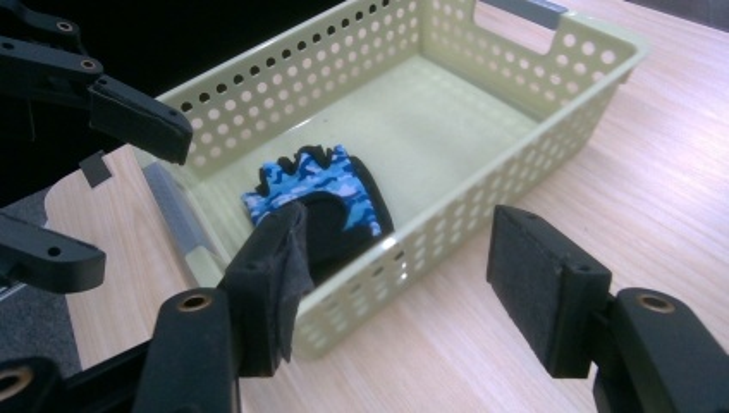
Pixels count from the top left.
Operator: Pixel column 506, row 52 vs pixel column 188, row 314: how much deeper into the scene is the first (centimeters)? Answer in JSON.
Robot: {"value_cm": 24.8}
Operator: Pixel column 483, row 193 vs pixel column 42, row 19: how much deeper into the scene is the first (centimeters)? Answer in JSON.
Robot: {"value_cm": 6.9}
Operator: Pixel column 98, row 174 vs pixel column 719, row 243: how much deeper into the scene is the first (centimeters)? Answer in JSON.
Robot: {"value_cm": 12.2}
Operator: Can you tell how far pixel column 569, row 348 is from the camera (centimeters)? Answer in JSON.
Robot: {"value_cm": 7.3}
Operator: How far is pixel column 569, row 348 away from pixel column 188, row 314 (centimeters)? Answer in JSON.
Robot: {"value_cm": 7.1}
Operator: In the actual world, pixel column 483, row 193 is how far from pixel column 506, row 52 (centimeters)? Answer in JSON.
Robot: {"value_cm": 16.0}
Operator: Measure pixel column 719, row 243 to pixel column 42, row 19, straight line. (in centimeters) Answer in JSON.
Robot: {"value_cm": 37.5}
